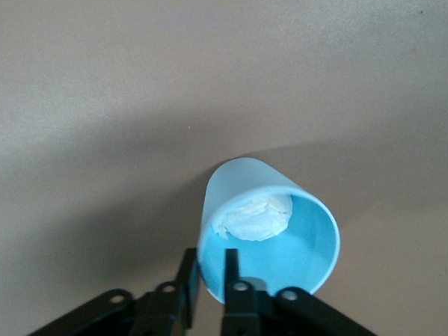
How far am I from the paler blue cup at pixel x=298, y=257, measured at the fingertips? It's 5.0 cm.
